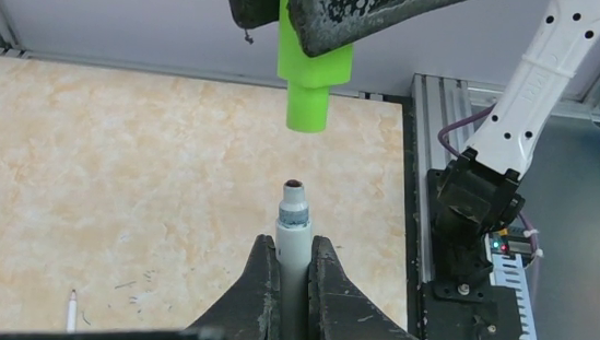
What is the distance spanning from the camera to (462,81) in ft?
2.67

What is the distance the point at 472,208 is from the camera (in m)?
0.51

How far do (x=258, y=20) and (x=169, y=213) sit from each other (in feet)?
1.80

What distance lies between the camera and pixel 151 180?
648mm

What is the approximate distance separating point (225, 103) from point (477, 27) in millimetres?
410

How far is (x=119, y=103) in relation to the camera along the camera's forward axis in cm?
74.2

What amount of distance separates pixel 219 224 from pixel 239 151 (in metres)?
0.13

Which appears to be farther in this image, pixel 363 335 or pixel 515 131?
pixel 515 131

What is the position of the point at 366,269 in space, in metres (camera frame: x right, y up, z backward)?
(0.082, -0.123, -0.581)

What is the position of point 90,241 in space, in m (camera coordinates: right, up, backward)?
(-0.261, -0.089, -0.582)

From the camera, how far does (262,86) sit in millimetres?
787

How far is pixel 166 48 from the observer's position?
2.750ft

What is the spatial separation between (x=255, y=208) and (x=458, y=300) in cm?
27.8

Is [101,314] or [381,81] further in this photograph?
[381,81]

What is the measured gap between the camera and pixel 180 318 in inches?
20.73

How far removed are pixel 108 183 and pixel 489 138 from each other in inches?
19.00

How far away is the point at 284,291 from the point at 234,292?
1.1 centimetres

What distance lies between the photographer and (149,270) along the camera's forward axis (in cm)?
56.2

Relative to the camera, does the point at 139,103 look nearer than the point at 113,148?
No

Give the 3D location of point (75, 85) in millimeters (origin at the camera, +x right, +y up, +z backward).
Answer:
(-361, 135, -762)

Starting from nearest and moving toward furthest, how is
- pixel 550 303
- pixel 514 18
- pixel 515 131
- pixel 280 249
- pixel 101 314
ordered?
pixel 280 249
pixel 515 131
pixel 101 314
pixel 550 303
pixel 514 18

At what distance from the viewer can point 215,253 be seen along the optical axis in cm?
58.2

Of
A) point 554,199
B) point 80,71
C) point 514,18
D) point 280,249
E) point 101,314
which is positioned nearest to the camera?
point 280,249
